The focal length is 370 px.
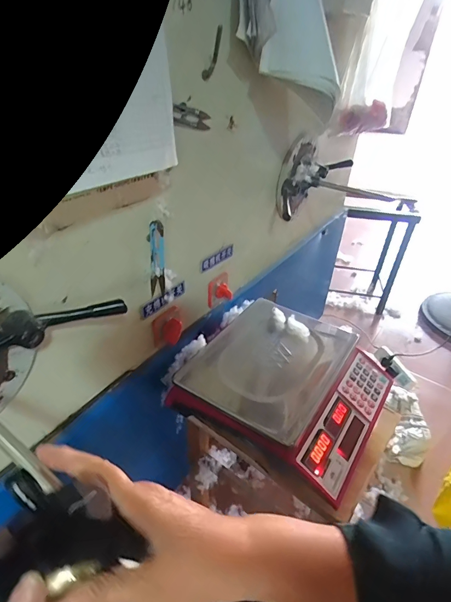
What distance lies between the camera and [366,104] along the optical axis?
896 millimetres

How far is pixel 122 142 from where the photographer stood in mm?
378

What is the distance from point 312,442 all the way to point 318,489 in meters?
0.06

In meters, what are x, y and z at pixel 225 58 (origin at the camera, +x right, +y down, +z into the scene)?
(0.000, -0.332, 0.508)

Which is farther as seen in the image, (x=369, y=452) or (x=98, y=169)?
(x=369, y=452)

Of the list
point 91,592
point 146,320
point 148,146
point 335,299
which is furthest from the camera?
point 335,299

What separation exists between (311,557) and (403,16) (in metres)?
1.00

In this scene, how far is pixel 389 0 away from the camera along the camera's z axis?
2.424 feet

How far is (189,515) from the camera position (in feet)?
0.82

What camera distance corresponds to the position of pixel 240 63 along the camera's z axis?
53.1cm

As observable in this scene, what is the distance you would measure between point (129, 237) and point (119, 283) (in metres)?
0.07

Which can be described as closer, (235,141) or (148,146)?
(148,146)

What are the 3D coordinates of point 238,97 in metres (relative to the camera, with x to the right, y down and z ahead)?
(0.020, -0.313, 0.571)

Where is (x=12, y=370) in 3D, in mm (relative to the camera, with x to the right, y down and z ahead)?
(-240, 78, 417)

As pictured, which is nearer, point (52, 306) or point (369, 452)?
point (52, 306)

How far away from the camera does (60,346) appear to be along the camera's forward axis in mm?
468

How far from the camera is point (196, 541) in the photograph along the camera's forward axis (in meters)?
0.24

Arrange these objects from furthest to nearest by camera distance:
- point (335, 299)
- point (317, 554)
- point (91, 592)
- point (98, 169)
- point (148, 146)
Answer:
point (335, 299)
point (148, 146)
point (98, 169)
point (317, 554)
point (91, 592)

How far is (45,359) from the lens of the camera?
45.9cm

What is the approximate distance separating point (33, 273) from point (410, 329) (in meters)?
1.56

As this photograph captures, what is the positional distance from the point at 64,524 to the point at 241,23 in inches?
22.35

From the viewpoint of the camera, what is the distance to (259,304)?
78.6 centimetres

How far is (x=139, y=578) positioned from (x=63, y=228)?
33.9 cm
